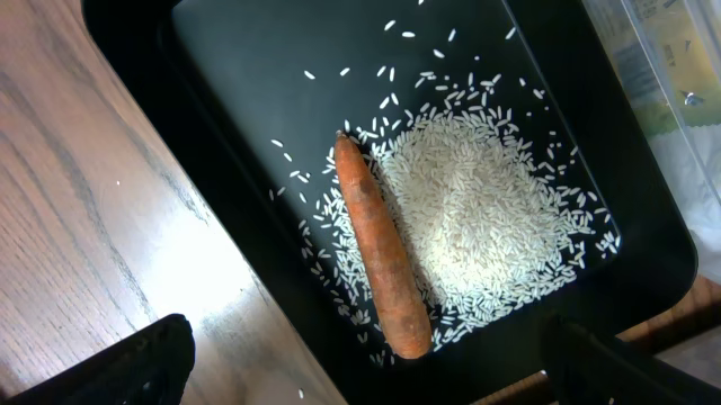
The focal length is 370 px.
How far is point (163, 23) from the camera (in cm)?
19.6
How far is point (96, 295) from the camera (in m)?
0.237
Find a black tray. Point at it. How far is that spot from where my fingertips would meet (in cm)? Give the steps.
Where the fingertips would meet: at (359, 332), depth ≈ 9.5 cm
Black tray: at (221, 102), depth ≈ 20.5 cm
Forward = object depth - fingertip depth = 20.5 - 9.5 = 11.0 cm
Right of the fingertips ≈ -7.9 cm
Down from the fingertips ≈ -9.0 cm
Distance = √(forward² + right² + down²) = √(11.0² + (-7.9)² + (-9.0)²) = 16.3 cm
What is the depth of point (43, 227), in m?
0.228
